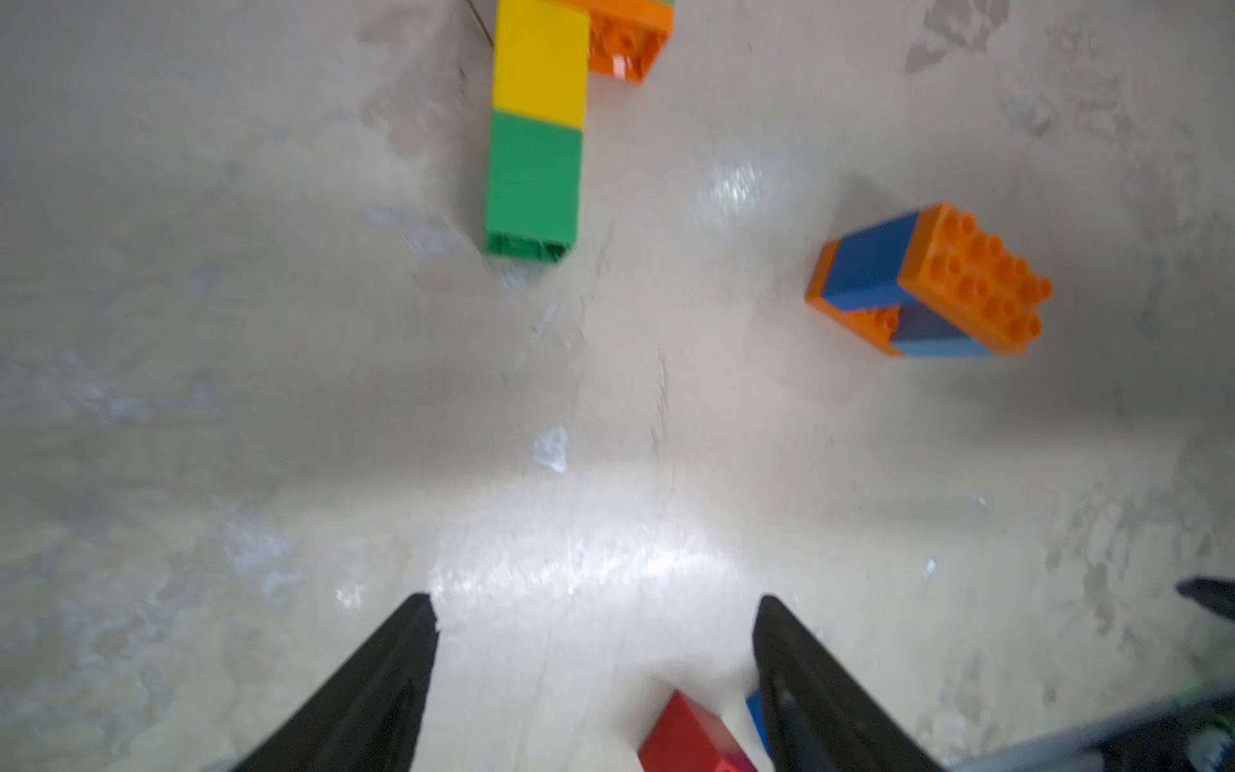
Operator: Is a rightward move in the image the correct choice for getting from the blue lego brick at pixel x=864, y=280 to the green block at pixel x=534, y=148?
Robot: no
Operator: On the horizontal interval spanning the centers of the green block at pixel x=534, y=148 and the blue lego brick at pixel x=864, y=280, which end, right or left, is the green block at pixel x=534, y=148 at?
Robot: left
